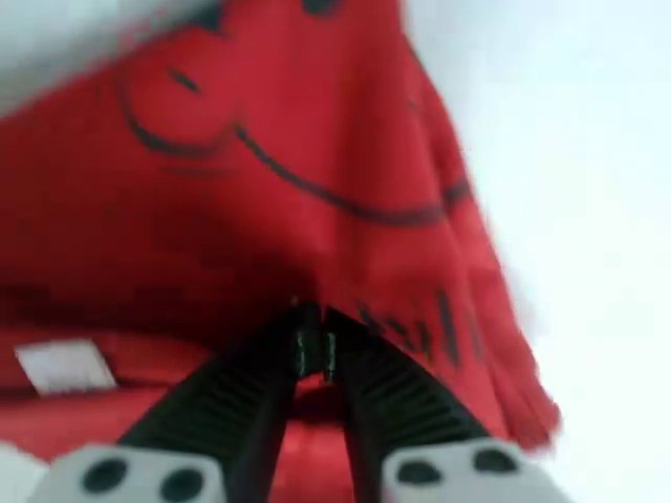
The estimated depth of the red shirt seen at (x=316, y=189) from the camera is 13.2 cm.
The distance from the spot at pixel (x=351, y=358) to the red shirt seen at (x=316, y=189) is 4.8 cm.
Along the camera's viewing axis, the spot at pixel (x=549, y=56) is 12.4 cm out.
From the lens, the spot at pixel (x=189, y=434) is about 8.4 cm away.
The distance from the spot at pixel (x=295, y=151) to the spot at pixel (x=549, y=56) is 7.1 cm.
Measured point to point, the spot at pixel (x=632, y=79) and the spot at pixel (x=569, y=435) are 11.7 cm apart.
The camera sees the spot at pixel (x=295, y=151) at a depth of 12.8 cm.
